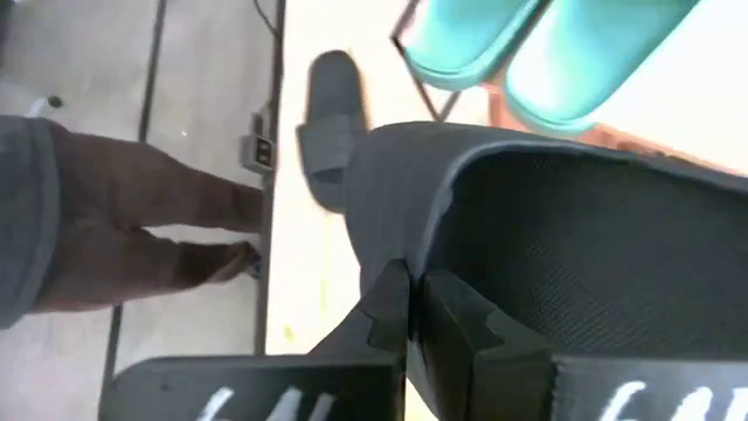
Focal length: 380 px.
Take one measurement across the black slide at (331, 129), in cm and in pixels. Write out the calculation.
Real size ≈ 21.1 cm
Edges: (316, 199), (348, 55)
Size in the image = √((348 - 316)² + (199 - 55)²) = 148 px
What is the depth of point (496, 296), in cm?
13.4
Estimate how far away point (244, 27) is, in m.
2.011
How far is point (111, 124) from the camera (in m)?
2.280
